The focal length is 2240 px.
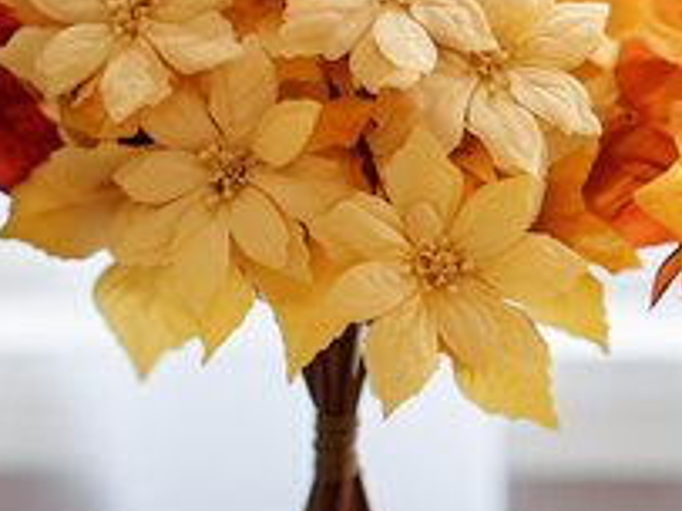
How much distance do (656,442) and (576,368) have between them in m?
0.07

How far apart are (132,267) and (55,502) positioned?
0.65 meters

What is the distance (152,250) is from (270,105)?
6 centimetres

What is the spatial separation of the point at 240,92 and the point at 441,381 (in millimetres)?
582

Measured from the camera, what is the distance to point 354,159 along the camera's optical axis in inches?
30.2

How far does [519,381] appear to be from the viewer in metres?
0.77

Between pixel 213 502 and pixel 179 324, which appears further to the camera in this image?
pixel 213 502

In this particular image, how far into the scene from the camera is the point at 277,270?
0.76 meters

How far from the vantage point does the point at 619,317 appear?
54.8 inches

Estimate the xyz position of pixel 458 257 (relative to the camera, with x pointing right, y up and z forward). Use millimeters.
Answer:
(39, 0, 745)

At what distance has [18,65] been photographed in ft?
2.52

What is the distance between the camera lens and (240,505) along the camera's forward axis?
1373 millimetres

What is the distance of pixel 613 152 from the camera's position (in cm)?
80

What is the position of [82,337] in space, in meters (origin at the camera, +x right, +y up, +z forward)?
(-0.16, -0.05, 1.37)

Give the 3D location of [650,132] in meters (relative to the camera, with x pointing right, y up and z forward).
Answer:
(0.11, 0.04, 0.79)

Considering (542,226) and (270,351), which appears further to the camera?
(270,351)

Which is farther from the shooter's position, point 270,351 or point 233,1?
point 270,351

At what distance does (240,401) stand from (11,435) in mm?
153

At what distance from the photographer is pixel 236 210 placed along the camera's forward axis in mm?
750

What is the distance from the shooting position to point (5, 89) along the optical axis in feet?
2.66

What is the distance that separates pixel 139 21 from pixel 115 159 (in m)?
0.05
